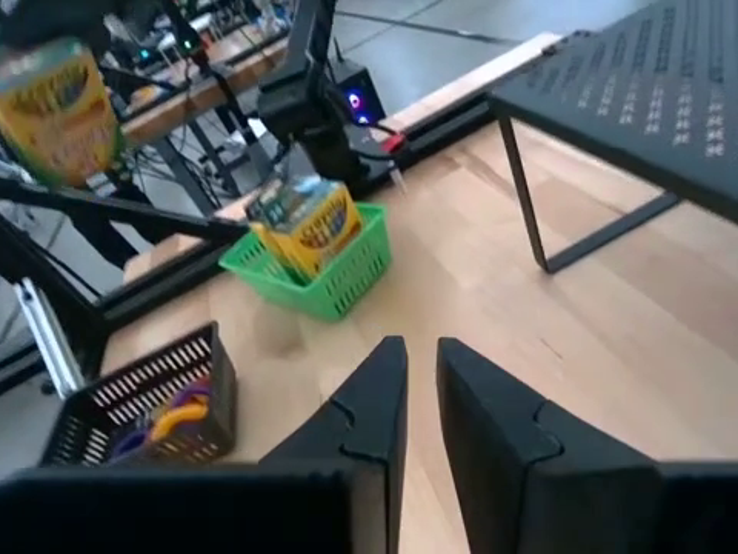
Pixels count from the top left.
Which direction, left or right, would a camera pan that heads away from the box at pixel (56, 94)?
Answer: right
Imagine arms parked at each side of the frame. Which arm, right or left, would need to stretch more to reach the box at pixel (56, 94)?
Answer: right
